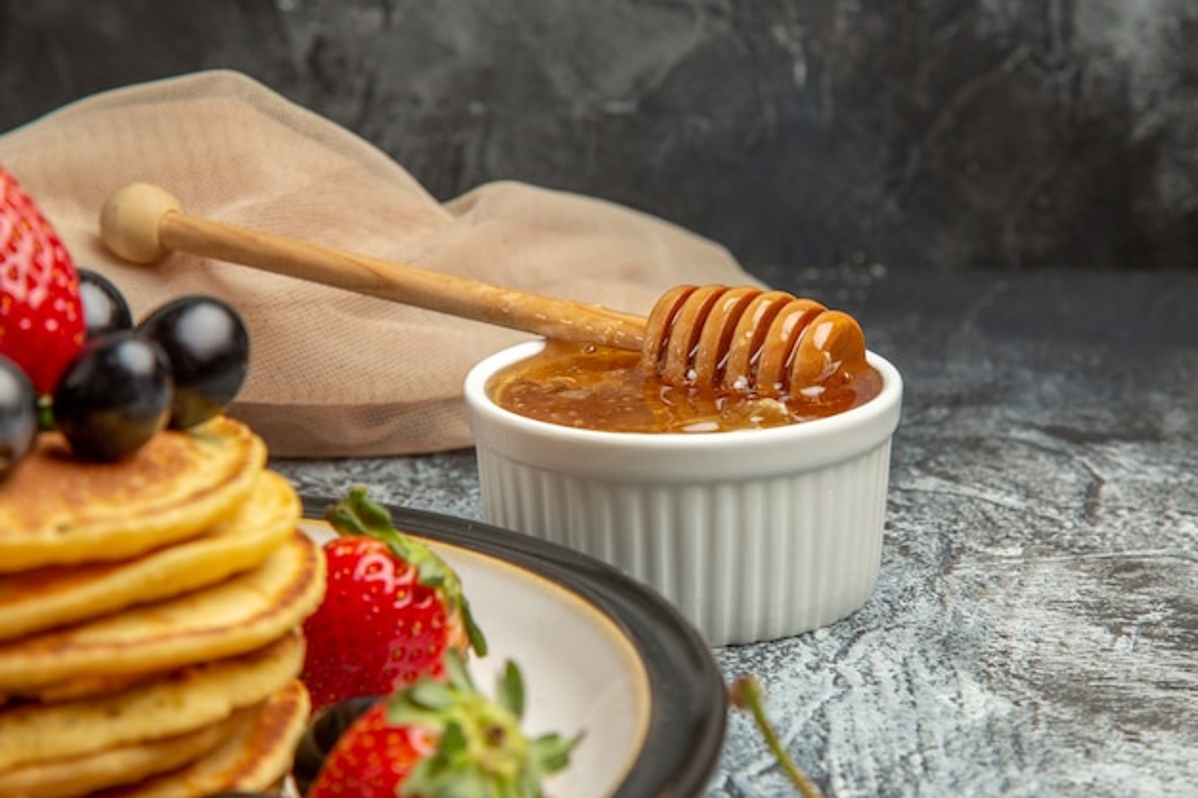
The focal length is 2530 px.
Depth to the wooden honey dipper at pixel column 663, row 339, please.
Roughly 511 mm from the viewpoint.

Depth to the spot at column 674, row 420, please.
Roughly 481 mm from the viewpoint.

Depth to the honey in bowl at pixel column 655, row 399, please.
Roughly 495 mm from the viewpoint.

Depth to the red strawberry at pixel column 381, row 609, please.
Roughly 417 mm from the viewpoint.

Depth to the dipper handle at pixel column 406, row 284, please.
Roughly 555 mm from the viewpoint.

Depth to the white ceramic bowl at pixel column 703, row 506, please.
Roughly 474 mm from the viewpoint.

